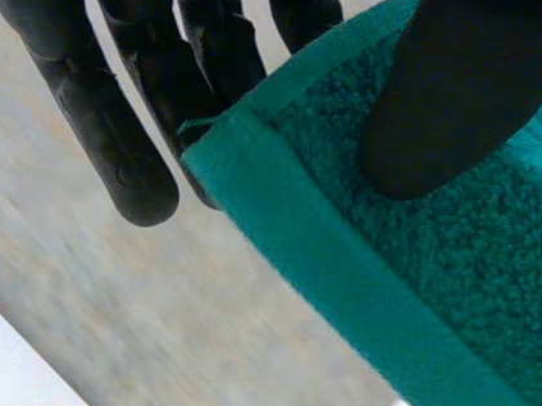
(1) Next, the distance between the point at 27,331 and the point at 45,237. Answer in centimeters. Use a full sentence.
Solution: A string stretched from the point at 27,331 to the point at 45,237 would measure 12.7 centimetres.
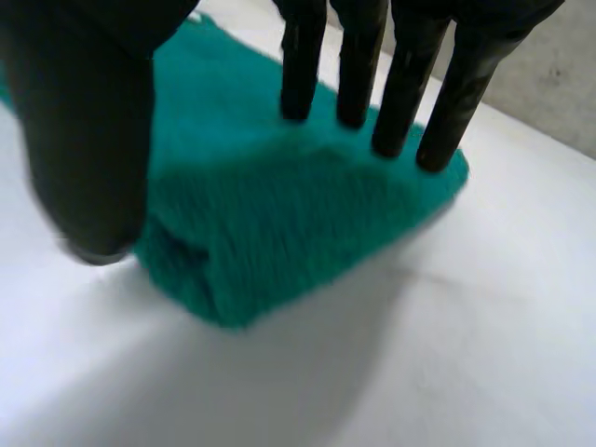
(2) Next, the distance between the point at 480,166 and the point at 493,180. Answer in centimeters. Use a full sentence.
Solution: A string stretched from the point at 480,166 to the point at 493,180 would measure 2.2 centimetres.
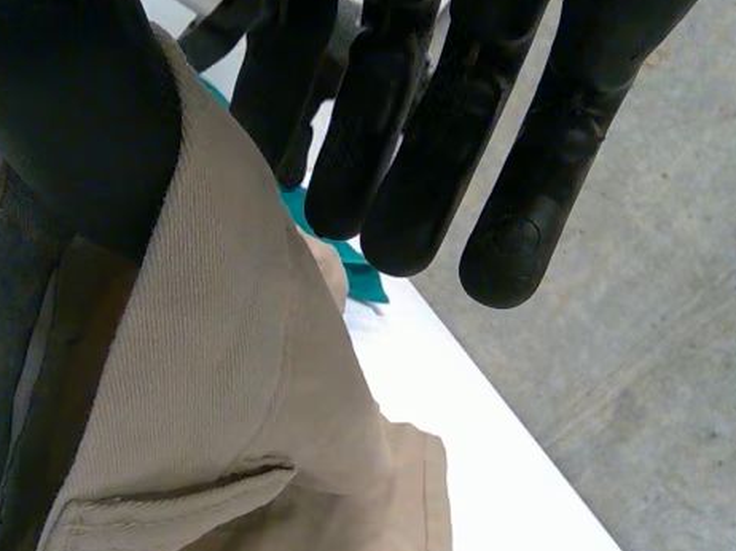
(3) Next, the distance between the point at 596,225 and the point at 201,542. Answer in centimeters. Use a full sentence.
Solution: A string stretched from the point at 596,225 to the point at 201,542 would measure 61.6 centimetres.
